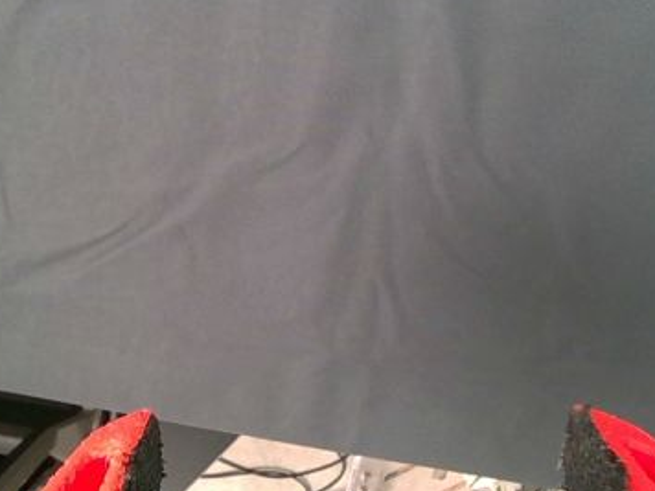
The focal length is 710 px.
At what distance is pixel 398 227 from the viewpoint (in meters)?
0.295

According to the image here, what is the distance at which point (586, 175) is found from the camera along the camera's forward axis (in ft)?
0.946

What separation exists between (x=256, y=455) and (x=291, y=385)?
1138mm

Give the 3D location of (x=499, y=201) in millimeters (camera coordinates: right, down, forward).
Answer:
(70, -18, 292)

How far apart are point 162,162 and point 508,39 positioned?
0.464 ft

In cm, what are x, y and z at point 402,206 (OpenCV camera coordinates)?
(3.0, -1.6, 29.2)

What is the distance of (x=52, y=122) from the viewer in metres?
0.276

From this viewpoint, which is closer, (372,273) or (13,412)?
(372,273)

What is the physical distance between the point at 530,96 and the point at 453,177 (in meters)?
0.042

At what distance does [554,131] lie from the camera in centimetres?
28.2

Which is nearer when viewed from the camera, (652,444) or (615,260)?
(652,444)

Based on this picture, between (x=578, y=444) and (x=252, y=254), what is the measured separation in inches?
8.50

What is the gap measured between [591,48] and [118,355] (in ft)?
0.762

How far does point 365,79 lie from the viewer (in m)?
0.274

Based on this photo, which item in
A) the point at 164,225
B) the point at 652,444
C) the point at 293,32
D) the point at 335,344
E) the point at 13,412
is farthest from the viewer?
the point at 13,412

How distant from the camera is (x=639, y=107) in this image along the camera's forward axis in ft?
0.916

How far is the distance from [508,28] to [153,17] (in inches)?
5.20

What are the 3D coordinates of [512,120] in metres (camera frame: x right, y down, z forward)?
(0.072, -0.049, 0.280)

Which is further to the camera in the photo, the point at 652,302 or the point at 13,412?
the point at 13,412

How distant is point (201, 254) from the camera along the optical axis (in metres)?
0.297

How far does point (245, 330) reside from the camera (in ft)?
1.017

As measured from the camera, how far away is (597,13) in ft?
0.875

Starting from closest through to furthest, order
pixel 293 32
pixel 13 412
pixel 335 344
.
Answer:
pixel 293 32
pixel 335 344
pixel 13 412
